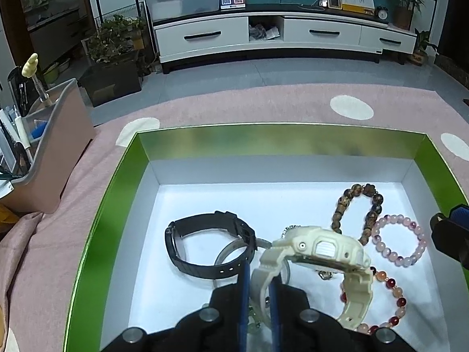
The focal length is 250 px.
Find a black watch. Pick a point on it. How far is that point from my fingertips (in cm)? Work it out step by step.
Where the fingertips would meet: at (256, 268), depth ≈ 13.1 cm
Black watch: at (227, 222), depth ≈ 20.2 cm
Forward = object depth − fingertip depth = 20.2 − 13.1 = 7.1 cm
Right of the fingertips ≈ -2.4 cm
Down from the fingertips ≈ -2.0 cm
Total distance = √(forward² + right² + down²) = √(7.1² + (-2.4)² + (-2.0)²) = 7.8 cm
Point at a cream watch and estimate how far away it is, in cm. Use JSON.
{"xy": [314, 248], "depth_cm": 10.7}
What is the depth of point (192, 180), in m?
0.247
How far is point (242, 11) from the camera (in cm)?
122.5
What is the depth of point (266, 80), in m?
1.356
